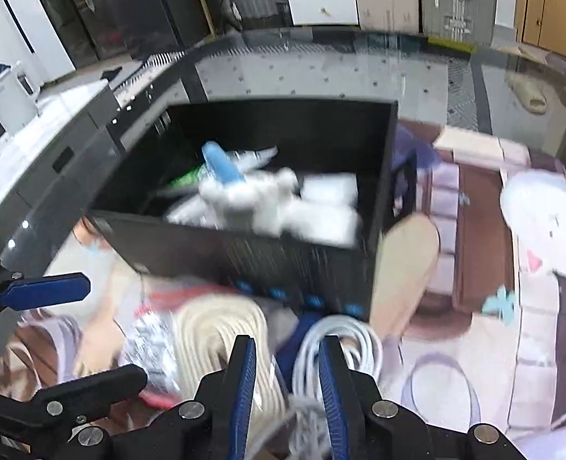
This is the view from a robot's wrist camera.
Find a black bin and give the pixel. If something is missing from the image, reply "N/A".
(270,246)

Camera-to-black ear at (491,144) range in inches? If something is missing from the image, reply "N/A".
N/A

